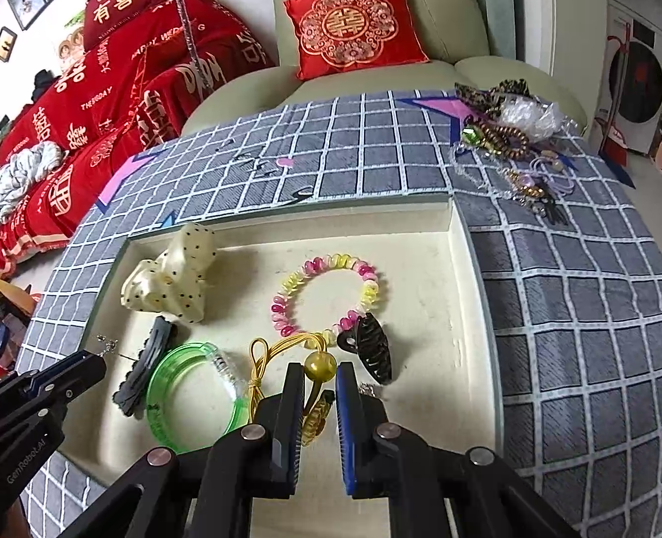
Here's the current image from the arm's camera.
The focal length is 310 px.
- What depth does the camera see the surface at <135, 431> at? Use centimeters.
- Approximately 16.4cm.
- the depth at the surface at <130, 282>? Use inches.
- Depth: 7.2in.
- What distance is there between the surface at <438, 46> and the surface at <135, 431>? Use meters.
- roughly 1.165m
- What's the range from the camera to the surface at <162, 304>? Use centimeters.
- About 18.1cm.
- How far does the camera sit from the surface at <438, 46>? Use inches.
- Approximately 30.3in.
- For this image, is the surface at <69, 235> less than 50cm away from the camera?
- No
